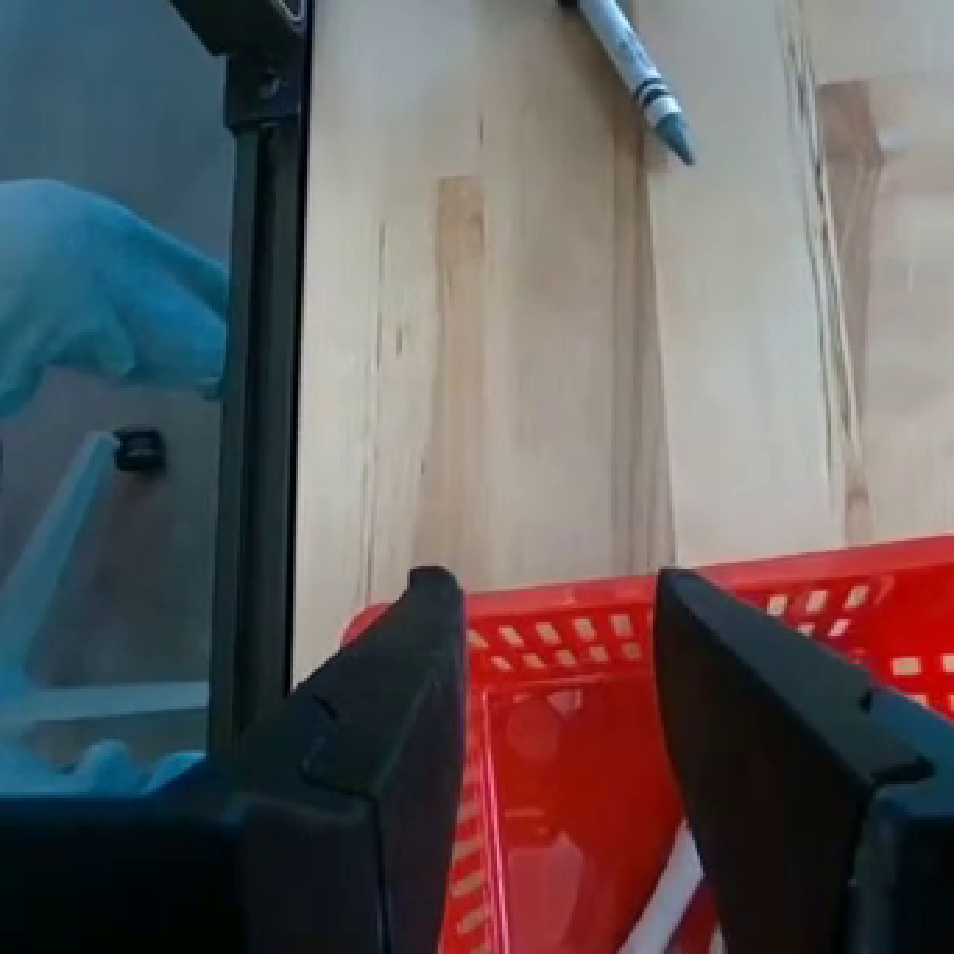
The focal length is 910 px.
1. The red tray at (916, 606) is the target. How far do I shift sideways and vertically to align?
a: left: 64 millimeters and up: 25 millimeters
b: right: 64 millimeters and down: 25 millimeters
c: left: 64 millimeters and down: 25 millimeters
d: right: 64 millimeters and up: 25 millimeters
b
